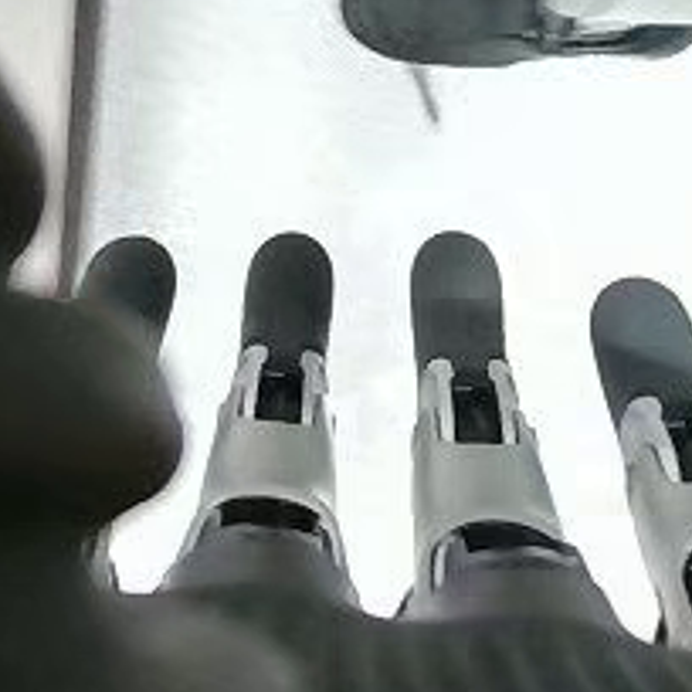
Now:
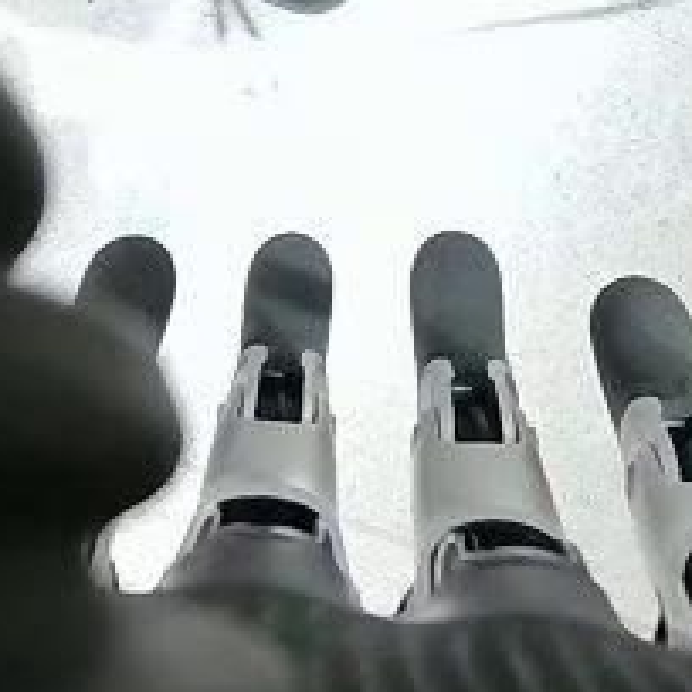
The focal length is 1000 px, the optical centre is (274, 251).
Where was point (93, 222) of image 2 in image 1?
hidden
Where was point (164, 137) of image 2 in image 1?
[553, 204]
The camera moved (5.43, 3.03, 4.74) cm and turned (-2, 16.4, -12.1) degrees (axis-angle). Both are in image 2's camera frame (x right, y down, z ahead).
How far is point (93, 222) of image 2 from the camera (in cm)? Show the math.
Same point in image 1: hidden, so can't triangulate
Depth ≈ 53.1 cm
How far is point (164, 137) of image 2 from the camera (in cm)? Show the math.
Same point in image 1: (553, 204)
Lens distortion: small
Corrected for the turn = (553, 204) rotated by (2, -16.4, 12.1) degrees = (269, 199)
Shift in x = 269 − 164 = 105 px
Pixels from centre = 269 − 274 = -5 px
Depth = (focal length × move right − pixels from centre × move ahead) ÷ shift = (1000 × 5.43 − (-5) × 4.74) ÷ 105 = (5430 − (-23.7)) ÷ 105 = 5453.7 ÷ 105 = 51.9 cm
